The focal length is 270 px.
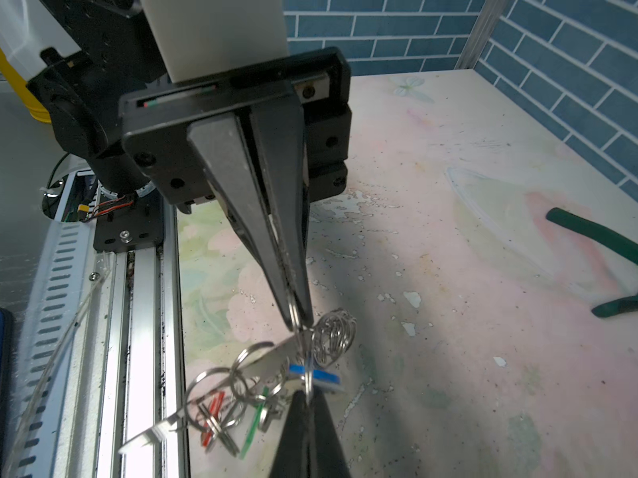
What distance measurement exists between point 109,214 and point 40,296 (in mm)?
103

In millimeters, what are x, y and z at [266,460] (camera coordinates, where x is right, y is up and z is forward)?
(-43, -169, 211)

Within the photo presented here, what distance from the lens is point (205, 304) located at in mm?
278

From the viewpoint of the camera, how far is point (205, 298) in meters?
0.282

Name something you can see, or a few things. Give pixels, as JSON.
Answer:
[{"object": "flat grey ring-edged metal hoop", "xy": [265, 361]}, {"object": "little blue-tagged silver key", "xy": [319, 375]}]

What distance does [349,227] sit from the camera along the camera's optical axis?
1.190 ft

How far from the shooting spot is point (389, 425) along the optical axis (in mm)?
238

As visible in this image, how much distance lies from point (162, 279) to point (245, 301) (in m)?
0.099

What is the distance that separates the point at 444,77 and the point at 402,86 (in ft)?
0.414

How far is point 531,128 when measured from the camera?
57.4 cm

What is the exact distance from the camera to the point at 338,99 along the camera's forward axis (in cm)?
13.5

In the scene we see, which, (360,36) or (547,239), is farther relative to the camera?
(360,36)

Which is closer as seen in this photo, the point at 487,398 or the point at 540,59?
the point at 487,398

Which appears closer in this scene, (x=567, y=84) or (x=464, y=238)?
(x=464, y=238)

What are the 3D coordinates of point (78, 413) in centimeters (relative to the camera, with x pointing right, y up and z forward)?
(-20.1, -13.6, 20.9)

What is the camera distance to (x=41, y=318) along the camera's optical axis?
0.246 metres

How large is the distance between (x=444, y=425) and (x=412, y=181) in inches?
12.19

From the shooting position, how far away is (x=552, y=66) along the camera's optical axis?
59.1 cm
